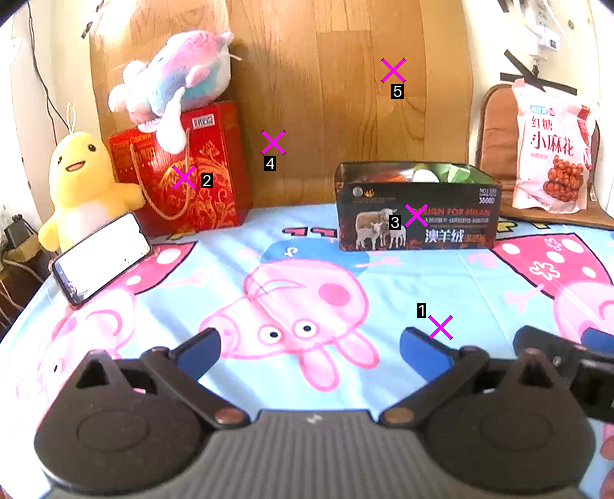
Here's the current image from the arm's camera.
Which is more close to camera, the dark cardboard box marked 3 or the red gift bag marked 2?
The dark cardboard box
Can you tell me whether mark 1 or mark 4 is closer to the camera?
Mark 1
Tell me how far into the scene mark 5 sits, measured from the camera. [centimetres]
36.2 cm
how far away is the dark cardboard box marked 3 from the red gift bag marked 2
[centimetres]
31.9 cm
